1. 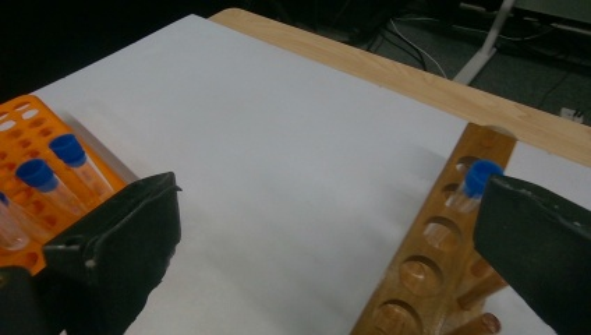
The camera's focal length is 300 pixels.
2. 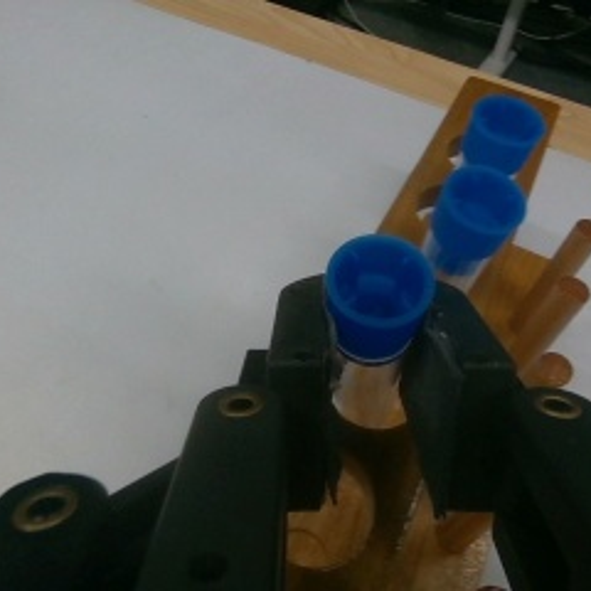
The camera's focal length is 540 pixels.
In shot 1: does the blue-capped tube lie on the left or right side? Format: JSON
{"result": "left"}
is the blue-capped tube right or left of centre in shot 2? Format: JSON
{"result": "right"}
